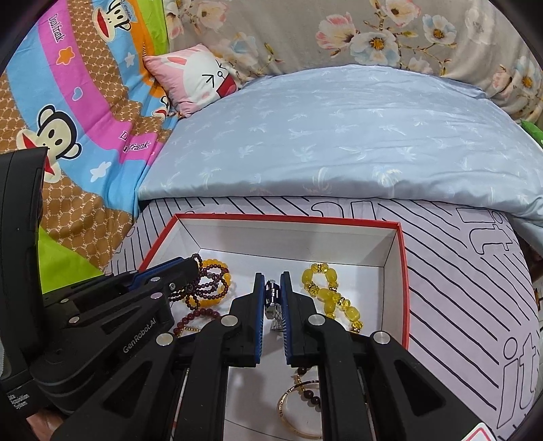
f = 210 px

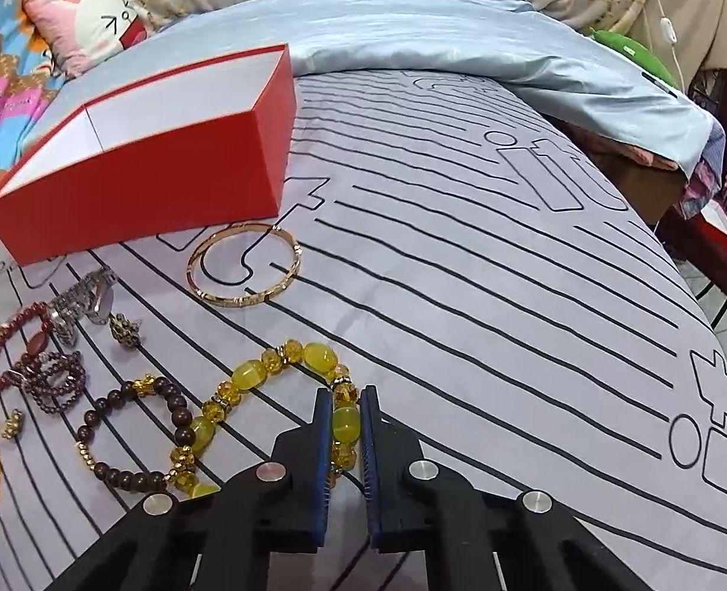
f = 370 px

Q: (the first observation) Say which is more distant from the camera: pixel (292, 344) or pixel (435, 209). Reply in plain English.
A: Of the pair pixel (292, 344) and pixel (435, 209), the one farther out is pixel (435, 209).
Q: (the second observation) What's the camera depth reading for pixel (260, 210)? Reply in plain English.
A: Pixel (260, 210) has a depth from the camera of 200 millimetres.
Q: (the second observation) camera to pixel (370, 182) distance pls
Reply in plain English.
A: The estimated depth of pixel (370, 182) from the camera is 221 millimetres.
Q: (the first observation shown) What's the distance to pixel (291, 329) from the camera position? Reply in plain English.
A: From where the picture was taken, pixel (291, 329) is about 73 millimetres away.
